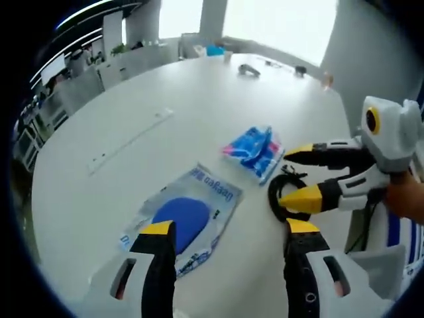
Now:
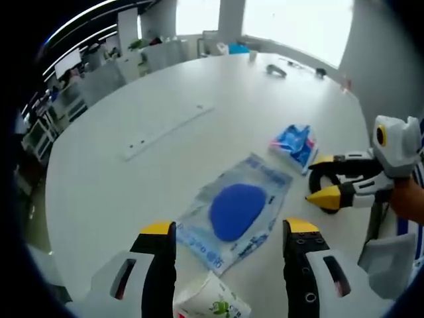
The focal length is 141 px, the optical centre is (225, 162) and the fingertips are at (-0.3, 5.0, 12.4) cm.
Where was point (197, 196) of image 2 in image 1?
[140, 210]
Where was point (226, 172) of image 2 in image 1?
[170, 185]
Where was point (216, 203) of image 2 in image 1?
[158, 218]
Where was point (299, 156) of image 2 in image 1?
[256, 162]
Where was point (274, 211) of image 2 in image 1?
[219, 227]
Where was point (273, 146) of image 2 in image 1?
[225, 154]
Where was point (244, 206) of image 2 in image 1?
[186, 221]
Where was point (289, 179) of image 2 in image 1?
[238, 191]
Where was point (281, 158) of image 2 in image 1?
[234, 166]
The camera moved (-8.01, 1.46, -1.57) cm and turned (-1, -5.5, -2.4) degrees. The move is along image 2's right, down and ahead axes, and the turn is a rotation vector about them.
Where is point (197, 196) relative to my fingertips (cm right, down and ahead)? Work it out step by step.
Same point in image 1: (140, 210)
Lens distortion: too large to triangulate
Depth by eye ≈ 22.7 cm
Right of the camera ≈ -4.7 cm
Down from the camera ≈ 5.6 cm
Offset = (right, down, depth) − fingertips = (-4.7, 5.6, 22.7) − (-0.3, 5.0, 12.4) = (-4.4, 0.6, 10.3) cm
Between the fingers? no
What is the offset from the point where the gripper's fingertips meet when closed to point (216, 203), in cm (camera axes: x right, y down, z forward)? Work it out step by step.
Same point in image 1: (158, 218)
Lens distortion: too large to triangulate
Depth by eye ≈ 22.6 cm
Right of the camera ≈ -1.3 cm
Down from the camera ≈ 6.7 cm
Offset = (right, down, depth) − fingertips = (-1.3, 6.7, 22.6) − (-0.3, 5.0, 12.4) = (-1.0, 1.7, 10.2) cm
Between the fingers? no
